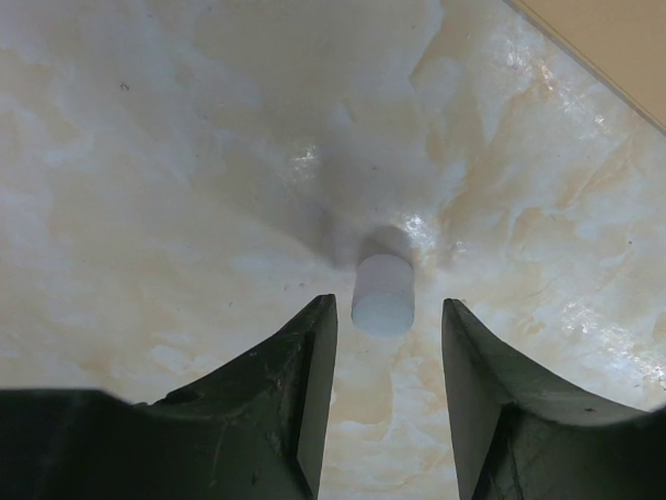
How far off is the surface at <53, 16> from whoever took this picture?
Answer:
~0.13 meters
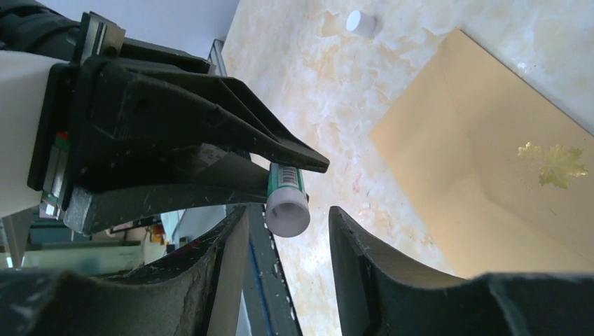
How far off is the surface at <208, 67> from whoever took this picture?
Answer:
~0.17 meters
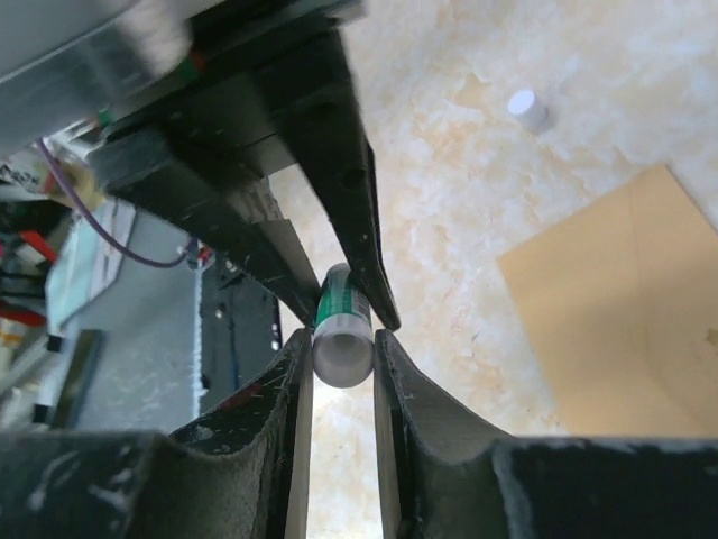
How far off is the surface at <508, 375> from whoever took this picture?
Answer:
~0.29 meters
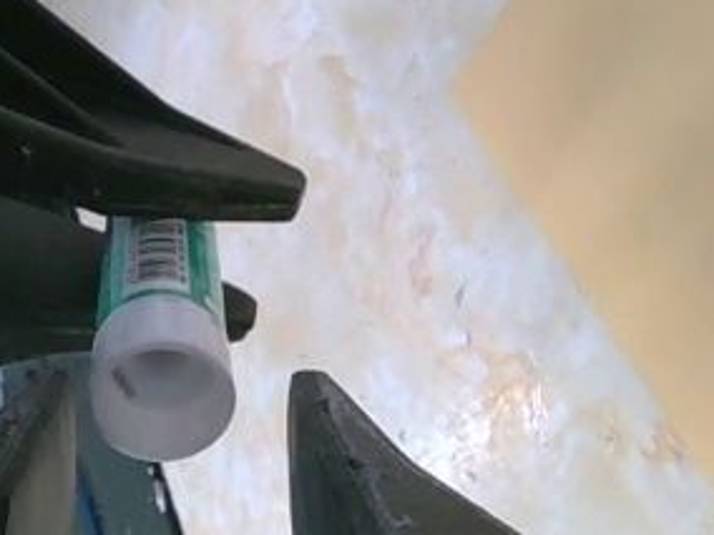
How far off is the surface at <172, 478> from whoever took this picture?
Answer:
~0.42 meters
